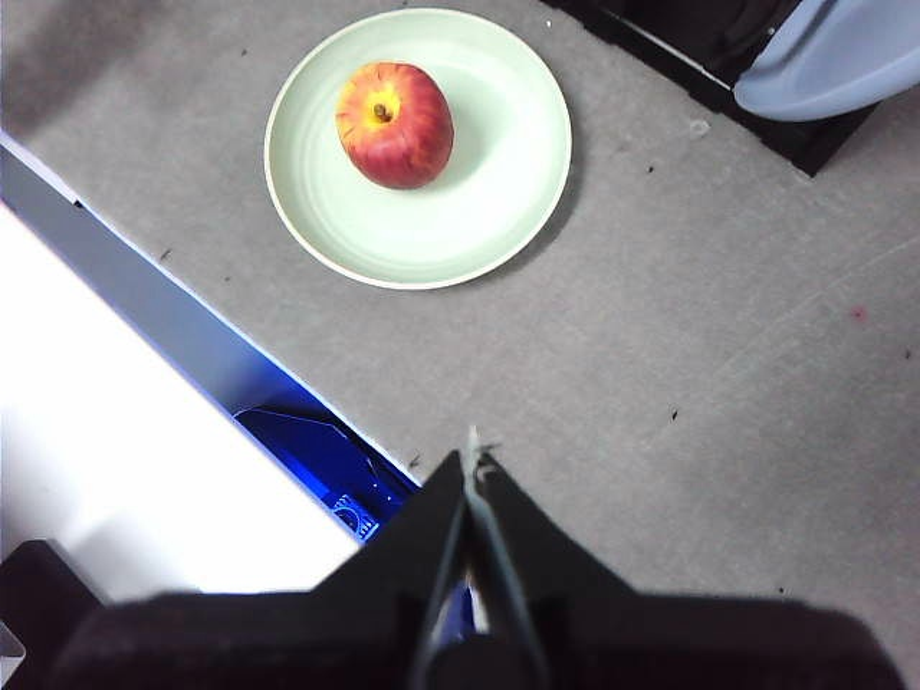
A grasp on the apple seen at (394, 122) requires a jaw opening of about 7 centimetres.
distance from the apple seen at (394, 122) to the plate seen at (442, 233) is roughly 8 centimetres
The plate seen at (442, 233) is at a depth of 43 centimetres.
